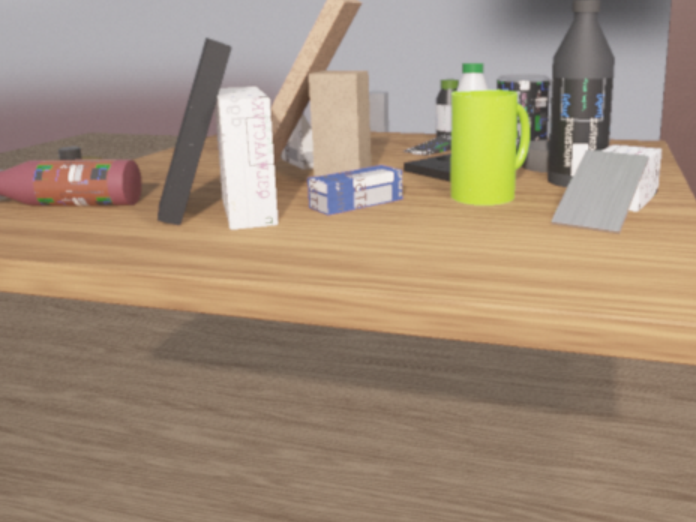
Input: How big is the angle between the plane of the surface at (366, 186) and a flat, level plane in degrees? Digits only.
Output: 90
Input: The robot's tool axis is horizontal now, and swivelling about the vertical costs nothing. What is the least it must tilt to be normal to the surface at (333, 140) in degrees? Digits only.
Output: 0
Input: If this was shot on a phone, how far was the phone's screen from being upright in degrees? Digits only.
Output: 20
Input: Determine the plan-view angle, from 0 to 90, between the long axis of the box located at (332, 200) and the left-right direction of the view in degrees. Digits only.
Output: 34
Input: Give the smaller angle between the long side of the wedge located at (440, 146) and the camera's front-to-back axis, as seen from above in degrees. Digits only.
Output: 51
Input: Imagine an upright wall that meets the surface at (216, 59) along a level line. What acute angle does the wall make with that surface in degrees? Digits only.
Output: 0
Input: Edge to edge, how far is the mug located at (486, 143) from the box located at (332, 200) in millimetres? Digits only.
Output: 54
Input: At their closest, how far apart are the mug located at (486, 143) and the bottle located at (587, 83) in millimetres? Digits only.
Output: 31
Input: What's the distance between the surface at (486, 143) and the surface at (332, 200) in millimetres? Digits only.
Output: 167
